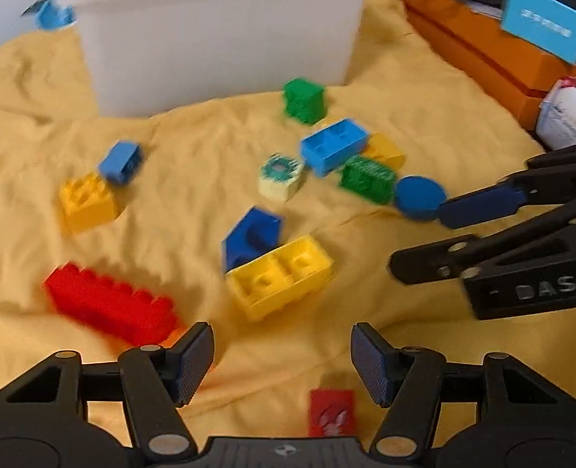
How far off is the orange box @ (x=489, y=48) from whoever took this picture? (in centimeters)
36.5 centimeters
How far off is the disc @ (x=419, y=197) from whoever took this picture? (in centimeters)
24.4 centimeters
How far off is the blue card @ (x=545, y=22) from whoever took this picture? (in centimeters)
28.3 centimeters
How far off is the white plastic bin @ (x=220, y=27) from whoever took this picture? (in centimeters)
25.5 centimeters
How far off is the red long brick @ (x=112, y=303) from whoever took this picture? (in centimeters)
16.3 centimeters
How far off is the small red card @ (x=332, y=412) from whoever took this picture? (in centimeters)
14.0 centimeters
